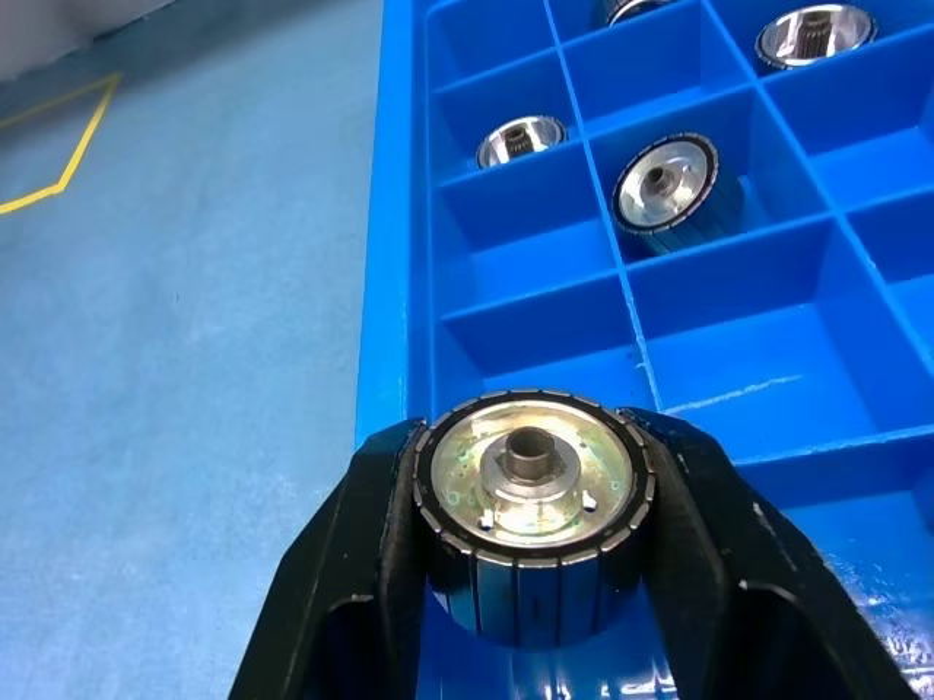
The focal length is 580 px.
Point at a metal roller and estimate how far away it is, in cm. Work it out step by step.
Pixel: (536, 480)
Opposite edges: (534, 391), (534, 648)
Apparent size = 648 − 391 = 257 px
Physical size ≈ 4.1 cm
Distance from the camera = focal length × physical size ÷ apparent size = 580 × 4.1 ÷ 257 = 9.3 cm
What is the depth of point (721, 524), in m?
0.069
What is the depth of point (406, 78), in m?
0.206
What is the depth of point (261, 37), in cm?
46.0
